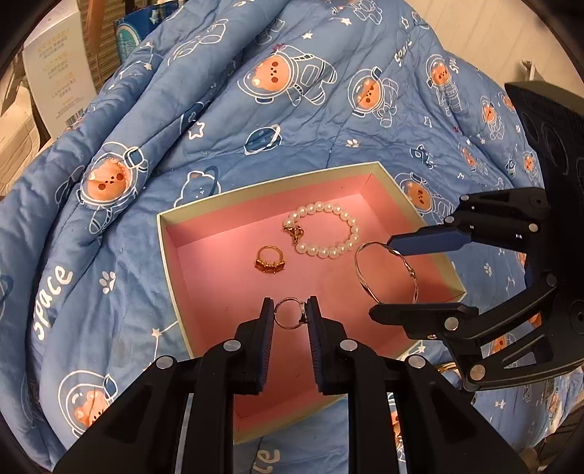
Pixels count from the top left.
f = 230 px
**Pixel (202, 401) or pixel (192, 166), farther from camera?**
Looks like pixel (192, 166).

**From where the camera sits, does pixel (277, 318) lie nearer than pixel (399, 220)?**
yes

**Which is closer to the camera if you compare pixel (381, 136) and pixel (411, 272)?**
Pixel (411, 272) is nearer.

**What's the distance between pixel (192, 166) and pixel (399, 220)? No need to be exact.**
Straight line: 22 centimetres.

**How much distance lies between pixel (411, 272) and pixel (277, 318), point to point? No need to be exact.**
The distance is about 14 centimetres.

